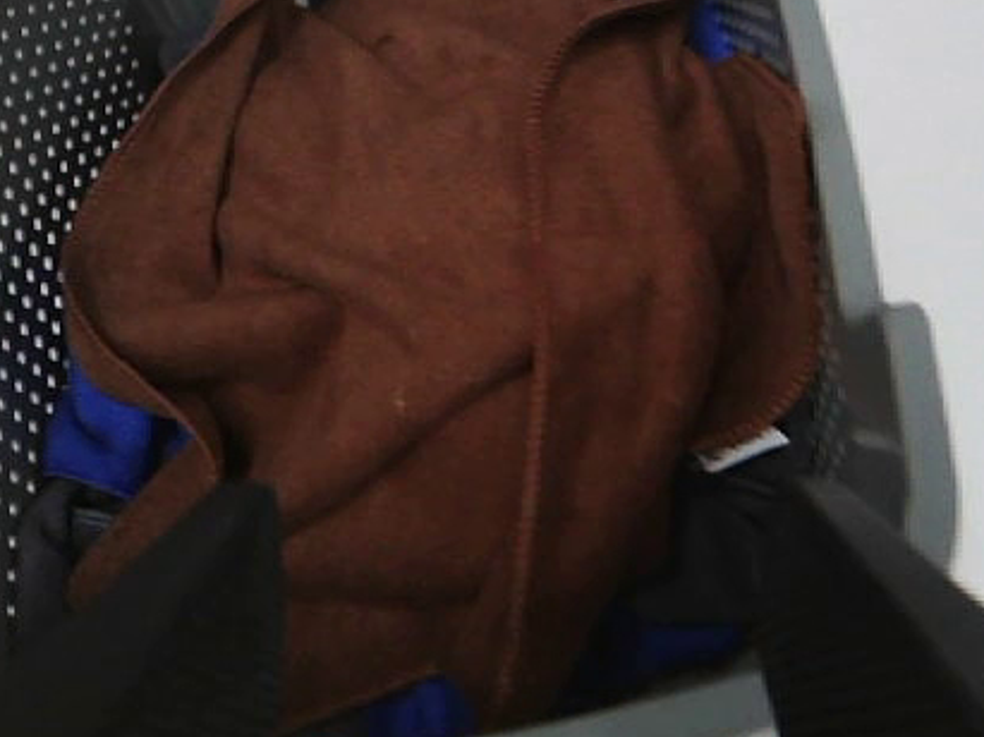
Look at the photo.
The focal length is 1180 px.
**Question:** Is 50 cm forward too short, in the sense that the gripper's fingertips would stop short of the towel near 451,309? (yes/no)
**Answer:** No.

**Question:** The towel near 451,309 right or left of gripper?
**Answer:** left

